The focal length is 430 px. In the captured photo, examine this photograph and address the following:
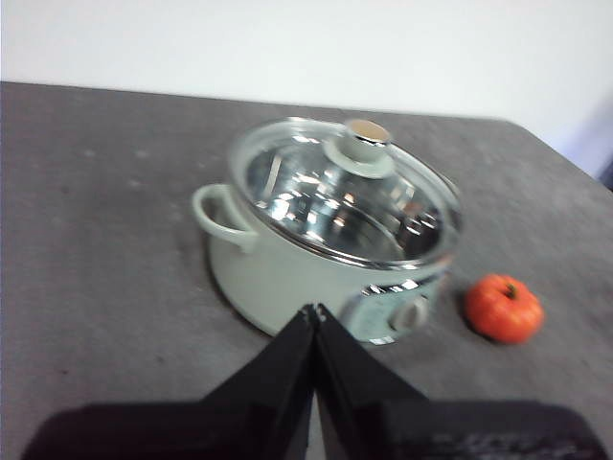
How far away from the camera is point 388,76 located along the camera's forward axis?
0.96m

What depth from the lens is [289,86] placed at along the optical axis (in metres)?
0.88

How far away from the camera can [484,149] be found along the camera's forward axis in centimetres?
96.4

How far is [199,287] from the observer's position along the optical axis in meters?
0.46

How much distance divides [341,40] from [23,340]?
0.74 metres

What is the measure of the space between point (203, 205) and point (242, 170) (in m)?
0.05

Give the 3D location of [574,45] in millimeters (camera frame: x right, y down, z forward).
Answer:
(651, -463, 1089)

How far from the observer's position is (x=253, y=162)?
1.417ft

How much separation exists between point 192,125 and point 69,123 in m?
0.18

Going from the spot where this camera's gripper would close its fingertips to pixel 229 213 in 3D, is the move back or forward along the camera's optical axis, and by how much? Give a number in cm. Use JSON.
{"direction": "forward", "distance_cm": 24.4}

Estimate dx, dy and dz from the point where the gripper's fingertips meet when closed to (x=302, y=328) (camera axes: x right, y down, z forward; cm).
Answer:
(-0.3, -0.2, -2.2)

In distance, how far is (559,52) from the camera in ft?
3.57

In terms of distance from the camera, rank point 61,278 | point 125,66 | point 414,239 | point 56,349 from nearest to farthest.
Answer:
point 56,349 → point 61,278 → point 414,239 → point 125,66

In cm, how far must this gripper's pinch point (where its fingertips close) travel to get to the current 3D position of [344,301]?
22.7

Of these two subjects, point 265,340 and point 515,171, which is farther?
point 515,171

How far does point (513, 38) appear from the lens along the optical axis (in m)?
1.01

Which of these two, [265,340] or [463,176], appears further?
[463,176]

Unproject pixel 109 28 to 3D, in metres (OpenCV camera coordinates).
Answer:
(-0.321, -0.319, 0.688)

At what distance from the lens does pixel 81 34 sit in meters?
0.68

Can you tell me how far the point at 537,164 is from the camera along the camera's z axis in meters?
0.98

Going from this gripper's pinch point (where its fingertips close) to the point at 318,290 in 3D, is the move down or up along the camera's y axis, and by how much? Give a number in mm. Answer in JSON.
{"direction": "down", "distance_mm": 22}

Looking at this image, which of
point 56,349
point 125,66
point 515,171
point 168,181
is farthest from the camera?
point 515,171

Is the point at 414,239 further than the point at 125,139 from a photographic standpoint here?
No

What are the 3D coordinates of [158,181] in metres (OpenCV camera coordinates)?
(-0.206, -0.065, 0.580)

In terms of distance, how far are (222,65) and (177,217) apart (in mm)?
390

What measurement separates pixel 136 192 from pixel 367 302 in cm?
35.0

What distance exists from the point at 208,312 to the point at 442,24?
79.3cm
